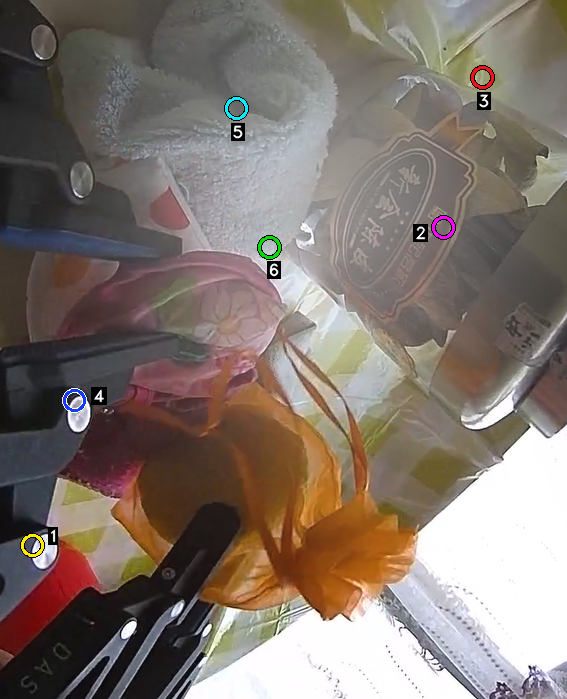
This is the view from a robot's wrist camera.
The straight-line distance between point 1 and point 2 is 15.2 centimetres.
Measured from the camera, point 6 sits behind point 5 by 7.5 centimetres.
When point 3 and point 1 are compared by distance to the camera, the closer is point 1.
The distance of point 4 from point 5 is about 8.7 centimetres.
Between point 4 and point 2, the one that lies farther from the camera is point 2.
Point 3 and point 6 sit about 17.8 centimetres from each other.
